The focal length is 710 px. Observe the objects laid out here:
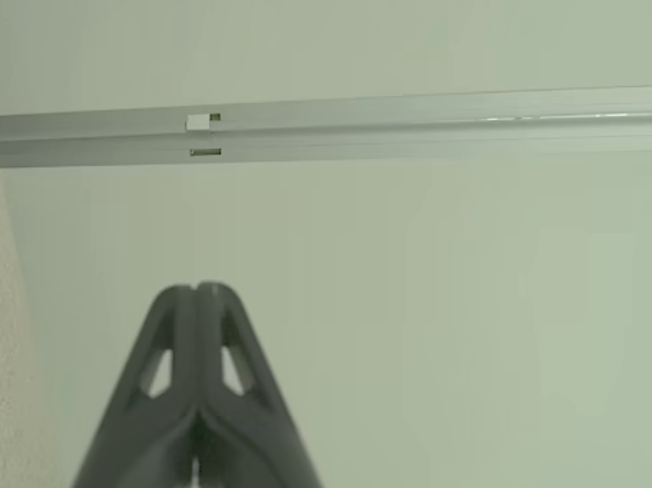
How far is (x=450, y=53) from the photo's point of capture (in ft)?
2.28

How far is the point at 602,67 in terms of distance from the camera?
71.6 centimetres

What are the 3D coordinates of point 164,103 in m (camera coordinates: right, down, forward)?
(-0.162, -0.146, 0.697)

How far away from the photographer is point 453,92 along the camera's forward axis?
2.348 ft

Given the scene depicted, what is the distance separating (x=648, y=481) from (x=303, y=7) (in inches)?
31.83

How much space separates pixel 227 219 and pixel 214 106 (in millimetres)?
134

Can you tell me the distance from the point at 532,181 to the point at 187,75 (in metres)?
0.37

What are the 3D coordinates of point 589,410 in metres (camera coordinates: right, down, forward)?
(0.325, 0.208, 0.947)

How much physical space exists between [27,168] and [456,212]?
46.7 cm

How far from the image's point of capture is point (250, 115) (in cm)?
70.4

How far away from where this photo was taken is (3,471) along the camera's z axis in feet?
1.26

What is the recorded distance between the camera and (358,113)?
28.15 inches

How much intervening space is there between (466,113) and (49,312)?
1.746 ft

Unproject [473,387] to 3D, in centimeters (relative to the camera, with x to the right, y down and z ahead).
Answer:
(18.0, 17.6, 91.2)

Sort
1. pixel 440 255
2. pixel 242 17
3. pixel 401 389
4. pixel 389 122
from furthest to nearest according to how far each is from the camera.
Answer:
1. pixel 401 389
2. pixel 440 255
3. pixel 389 122
4. pixel 242 17

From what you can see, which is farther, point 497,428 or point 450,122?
point 497,428

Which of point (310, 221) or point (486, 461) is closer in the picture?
point (310, 221)

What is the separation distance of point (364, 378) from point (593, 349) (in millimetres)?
265

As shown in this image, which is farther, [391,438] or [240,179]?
[391,438]

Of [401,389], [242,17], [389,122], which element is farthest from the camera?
[401,389]

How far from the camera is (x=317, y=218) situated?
778 mm

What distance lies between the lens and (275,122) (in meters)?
0.71

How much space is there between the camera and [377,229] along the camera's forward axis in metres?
0.79
